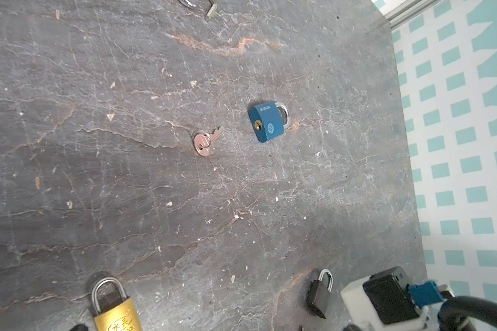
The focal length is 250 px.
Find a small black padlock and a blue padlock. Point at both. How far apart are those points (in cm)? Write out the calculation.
Small black padlock: at (318, 291), depth ≈ 28.4 cm
Blue padlock: at (264, 114), depth ≈ 26.9 cm
Difference in the image plane ≈ 19.6 cm
Depth difference = 28.4 - 26.9 = 1.5 cm
Total distance = √(difference in the image plane² + depth difference²) = √(19.6² + 1.5²) = 19.7 cm
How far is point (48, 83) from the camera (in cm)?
16.6
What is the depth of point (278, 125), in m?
0.28
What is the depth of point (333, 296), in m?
0.32
